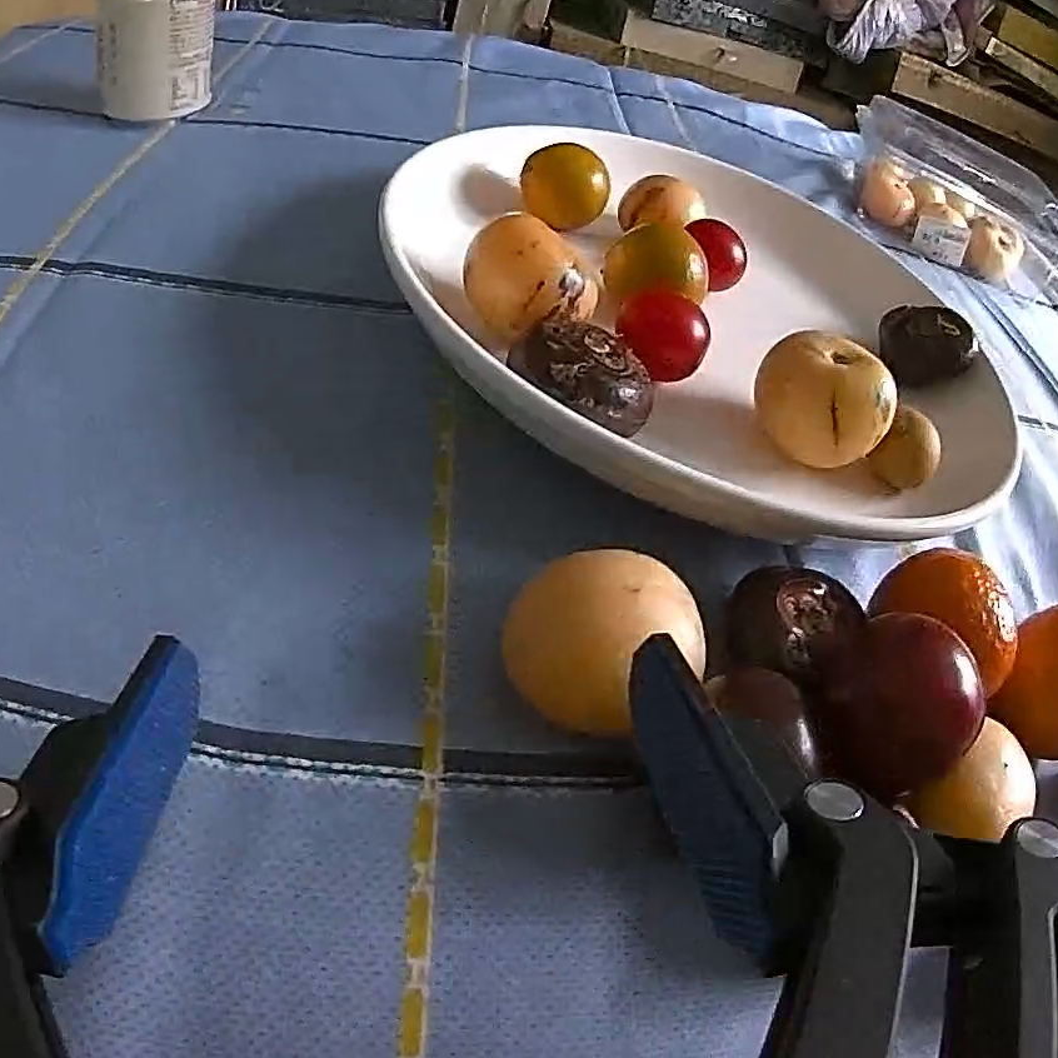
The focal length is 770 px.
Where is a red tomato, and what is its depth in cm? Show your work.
Pixel: (665, 328)
Edge pixels: (636, 292), (696, 368)
Size in the image = √((696 - 636)² + (368 - 292)²) = 97 px
Physical size ≈ 3.1 cm
Depth = focal length · physical size / size in the image = 770 · 3.1 / 97 = 24.6 cm
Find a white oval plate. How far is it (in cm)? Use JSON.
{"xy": [472, 186], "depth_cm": 30.5}
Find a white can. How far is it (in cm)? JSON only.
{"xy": [159, 0], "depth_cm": 32.1}
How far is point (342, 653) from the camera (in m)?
0.171
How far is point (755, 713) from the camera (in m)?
0.134
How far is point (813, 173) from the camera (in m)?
0.478
